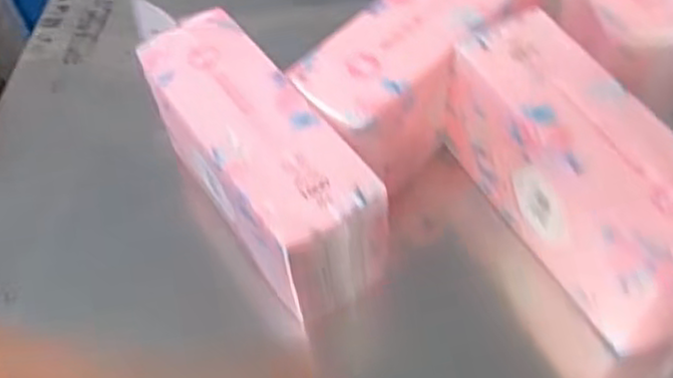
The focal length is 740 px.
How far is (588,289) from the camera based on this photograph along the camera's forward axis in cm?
57.0

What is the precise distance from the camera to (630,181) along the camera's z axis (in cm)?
51.5

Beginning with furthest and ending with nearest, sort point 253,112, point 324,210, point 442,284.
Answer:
point 442,284
point 253,112
point 324,210

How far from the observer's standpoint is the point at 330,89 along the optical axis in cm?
58.5

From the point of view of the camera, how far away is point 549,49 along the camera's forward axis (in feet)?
1.90

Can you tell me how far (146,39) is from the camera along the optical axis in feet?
2.08

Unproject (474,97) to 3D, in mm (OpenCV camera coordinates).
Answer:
(110, -73, 583)

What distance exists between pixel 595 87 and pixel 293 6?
1.427 ft

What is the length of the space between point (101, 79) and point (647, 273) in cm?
56.7

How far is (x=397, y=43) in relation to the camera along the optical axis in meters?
0.60

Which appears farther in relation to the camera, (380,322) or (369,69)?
(380,322)

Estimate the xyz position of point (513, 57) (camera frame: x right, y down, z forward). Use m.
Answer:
(0.139, -0.103, 0.576)

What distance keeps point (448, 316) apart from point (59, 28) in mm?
529

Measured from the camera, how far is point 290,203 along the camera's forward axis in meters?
0.52

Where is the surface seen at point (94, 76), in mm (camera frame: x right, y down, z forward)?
(-256, -119, 783)

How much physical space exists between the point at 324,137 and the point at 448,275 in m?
0.31

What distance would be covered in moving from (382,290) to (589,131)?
1.139 feet

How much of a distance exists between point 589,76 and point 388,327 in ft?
1.20

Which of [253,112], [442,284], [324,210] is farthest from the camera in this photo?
[442,284]

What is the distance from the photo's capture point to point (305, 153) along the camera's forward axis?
542 mm

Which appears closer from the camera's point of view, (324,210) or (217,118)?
(324,210)

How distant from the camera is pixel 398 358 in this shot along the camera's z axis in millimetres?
773

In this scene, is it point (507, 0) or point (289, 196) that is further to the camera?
point (507, 0)
